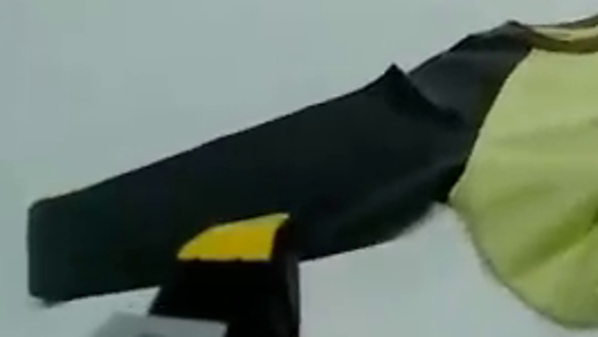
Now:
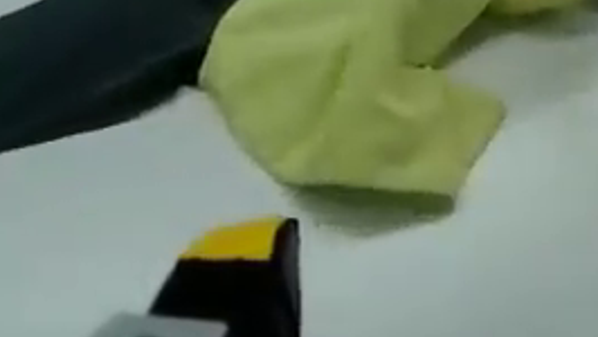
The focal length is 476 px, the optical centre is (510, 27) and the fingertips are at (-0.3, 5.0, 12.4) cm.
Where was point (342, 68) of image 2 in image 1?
[596, 194]
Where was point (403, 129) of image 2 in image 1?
out of view
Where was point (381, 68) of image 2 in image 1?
out of view
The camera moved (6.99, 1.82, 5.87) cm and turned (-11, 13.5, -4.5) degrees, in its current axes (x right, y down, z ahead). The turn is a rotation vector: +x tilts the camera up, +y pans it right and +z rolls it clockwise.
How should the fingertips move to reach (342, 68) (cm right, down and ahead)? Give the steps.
Same point in image 1: (596, 194)
Lens distortion: too large to triangulate
Estimated depth ≈ 23.1 cm
Right of the camera ≈ -8.5 cm
Down from the camera ≈ 2.1 cm
From the fingertips = (right, down, depth) - fingertips = (-8.5, 2.1, 23.1) - (-0.3, 5.0, 12.4) = (-8.2, -2.9, 10.7) cm
If I closed now, would that point be between the fingertips? no
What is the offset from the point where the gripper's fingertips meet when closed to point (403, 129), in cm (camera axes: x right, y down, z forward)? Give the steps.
Same point in image 1: out of view, so can't triangulate
Estimated depth ≈ 22.2 cm
Right of the camera ≈ -5.2 cm
Down from the camera ≈ 4.9 cm
From the fingertips = (right, down, depth) - fingertips = (-5.2, 4.9, 22.2) - (-0.3, 5.0, 12.4) = (-4.9, -0.1, 9.8) cm
If I closed now, would that point be between the fingertips? no
